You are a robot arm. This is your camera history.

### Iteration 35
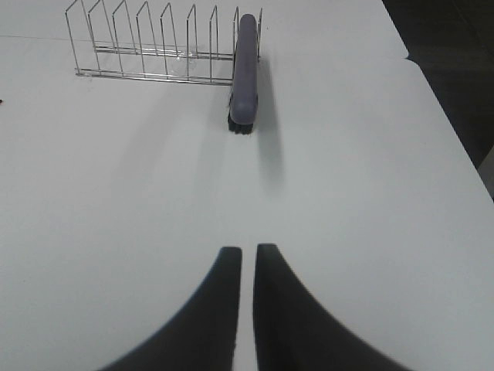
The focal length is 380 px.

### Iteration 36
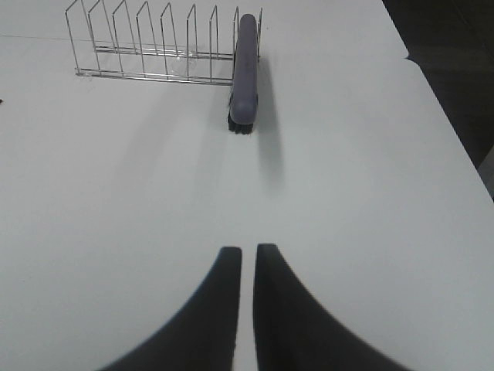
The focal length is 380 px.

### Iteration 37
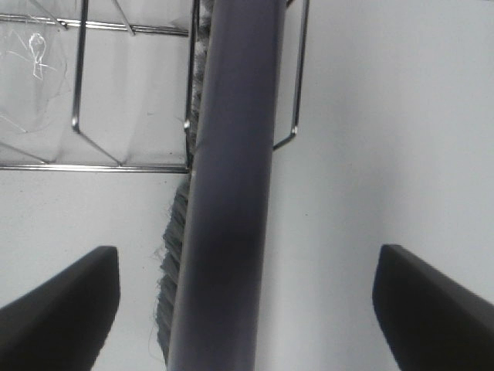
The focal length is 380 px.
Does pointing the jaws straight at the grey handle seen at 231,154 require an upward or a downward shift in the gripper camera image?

Up

